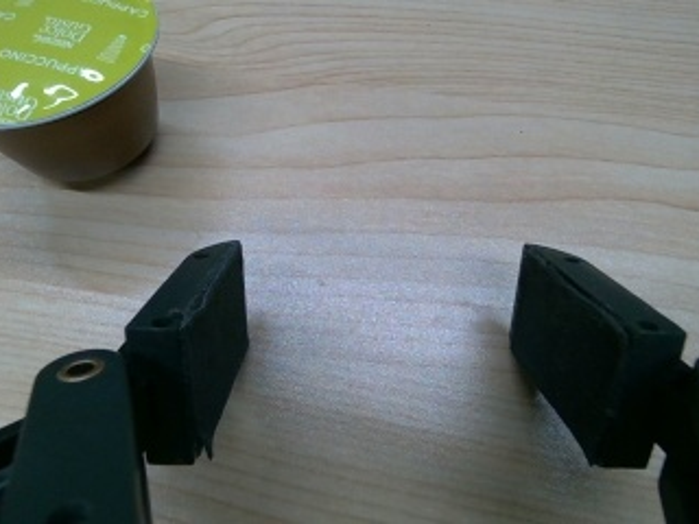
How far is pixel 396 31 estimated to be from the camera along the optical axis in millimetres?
159

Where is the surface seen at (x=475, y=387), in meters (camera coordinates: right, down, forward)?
(0.027, 0.027, 0.102)

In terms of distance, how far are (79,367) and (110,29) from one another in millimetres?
77

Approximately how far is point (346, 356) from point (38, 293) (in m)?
0.074

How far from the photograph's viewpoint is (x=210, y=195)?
12.5 cm

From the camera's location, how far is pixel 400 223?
12.2 cm

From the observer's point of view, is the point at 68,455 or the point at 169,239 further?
the point at 169,239

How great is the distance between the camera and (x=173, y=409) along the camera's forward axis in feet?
0.218

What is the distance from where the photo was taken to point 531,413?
100 millimetres

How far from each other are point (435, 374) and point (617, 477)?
39 millimetres

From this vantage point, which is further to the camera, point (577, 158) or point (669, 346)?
point (577, 158)

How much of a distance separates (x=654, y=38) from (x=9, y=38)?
0.187 meters

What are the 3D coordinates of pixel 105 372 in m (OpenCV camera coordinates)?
(-0.032, 0.014, 0.061)

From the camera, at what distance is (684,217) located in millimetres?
125

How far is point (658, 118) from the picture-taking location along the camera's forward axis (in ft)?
0.466

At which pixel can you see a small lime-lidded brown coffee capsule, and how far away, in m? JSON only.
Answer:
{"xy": [44, 90], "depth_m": 0.093}

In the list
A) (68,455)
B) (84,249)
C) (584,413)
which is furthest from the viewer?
(84,249)

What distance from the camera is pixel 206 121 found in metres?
0.138
